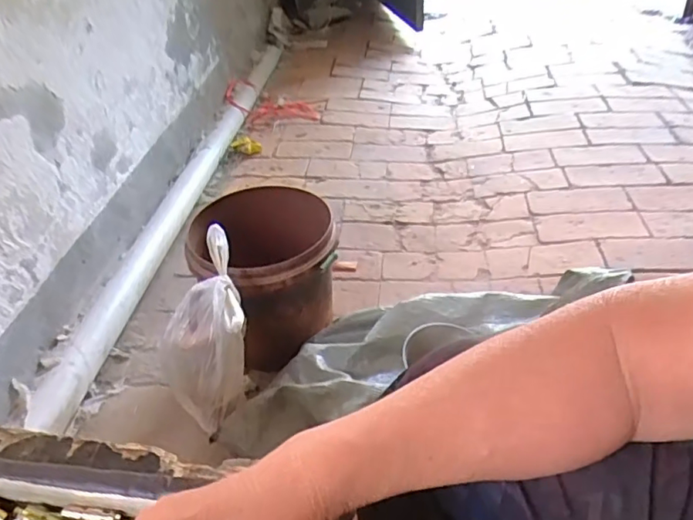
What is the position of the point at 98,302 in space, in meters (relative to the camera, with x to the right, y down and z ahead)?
(-0.463, 0.079, 1.033)

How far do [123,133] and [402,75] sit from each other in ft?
3.99

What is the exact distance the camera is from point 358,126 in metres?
1.74

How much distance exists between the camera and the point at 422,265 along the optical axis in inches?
49.66

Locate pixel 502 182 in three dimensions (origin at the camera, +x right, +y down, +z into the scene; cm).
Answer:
(42.5, -21.1, 150.4)

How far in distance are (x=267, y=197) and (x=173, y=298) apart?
35.1 centimetres

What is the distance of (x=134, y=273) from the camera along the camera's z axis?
3.727 feet

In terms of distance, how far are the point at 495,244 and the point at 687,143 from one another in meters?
0.68

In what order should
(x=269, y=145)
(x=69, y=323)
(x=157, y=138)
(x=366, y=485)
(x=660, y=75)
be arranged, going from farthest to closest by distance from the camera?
(x=660, y=75) > (x=269, y=145) > (x=157, y=138) > (x=69, y=323) > (x=366, y=485)

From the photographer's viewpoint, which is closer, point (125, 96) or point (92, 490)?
point (92, 490)

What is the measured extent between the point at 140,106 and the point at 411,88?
1.13 m

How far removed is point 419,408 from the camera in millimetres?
318

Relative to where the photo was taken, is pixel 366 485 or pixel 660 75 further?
pixel 660 75

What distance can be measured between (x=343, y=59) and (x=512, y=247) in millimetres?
1006

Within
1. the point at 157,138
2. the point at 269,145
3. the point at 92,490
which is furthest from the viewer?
the point at 269,145

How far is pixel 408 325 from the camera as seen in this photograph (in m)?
0.90

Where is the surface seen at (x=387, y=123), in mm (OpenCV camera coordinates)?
(133, -446, 1809)

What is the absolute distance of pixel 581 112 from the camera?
5.719 ft

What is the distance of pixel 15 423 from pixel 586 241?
1144 millimetres

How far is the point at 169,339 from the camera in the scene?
0.81 metres

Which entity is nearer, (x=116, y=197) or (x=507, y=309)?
(x=507, y=309)

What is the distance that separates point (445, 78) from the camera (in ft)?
6.89

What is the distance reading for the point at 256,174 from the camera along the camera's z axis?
1529 mm
